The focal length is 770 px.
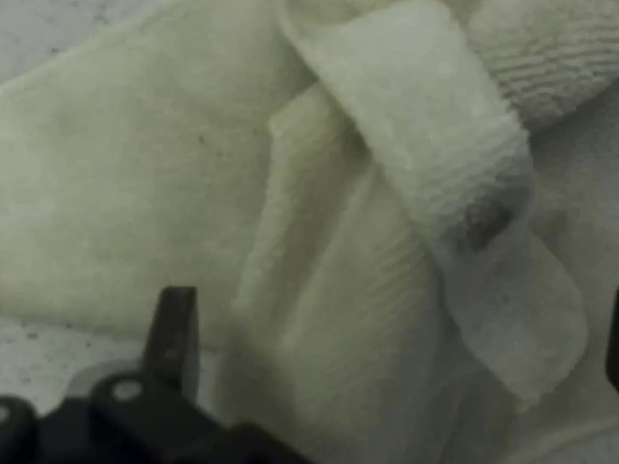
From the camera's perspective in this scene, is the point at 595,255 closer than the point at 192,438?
No

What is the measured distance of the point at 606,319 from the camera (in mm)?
210

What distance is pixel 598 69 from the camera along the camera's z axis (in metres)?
0.150

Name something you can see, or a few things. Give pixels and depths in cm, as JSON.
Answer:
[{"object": "cloth", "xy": [104, 160], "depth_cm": 18.6}]

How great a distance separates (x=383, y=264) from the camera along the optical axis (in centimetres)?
16.0

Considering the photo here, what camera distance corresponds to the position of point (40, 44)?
17.6 cm

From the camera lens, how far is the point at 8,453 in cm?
9.8

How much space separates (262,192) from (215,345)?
0.041m

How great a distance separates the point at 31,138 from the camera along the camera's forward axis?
0.183 metres

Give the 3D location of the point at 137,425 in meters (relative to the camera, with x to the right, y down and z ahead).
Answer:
(-0.024, 0.027, 0.106)

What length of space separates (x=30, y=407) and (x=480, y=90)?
9.3 cm

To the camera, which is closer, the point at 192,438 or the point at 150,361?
the point at 192,438

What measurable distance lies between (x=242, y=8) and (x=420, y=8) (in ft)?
0.156

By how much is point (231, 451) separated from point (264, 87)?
105 mm

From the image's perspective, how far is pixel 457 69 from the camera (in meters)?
0.141

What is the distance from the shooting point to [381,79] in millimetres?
142

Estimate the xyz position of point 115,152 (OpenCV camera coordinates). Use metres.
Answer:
(-0.048, -0.020, 0.185)

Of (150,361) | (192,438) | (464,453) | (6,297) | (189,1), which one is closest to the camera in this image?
(192,438)
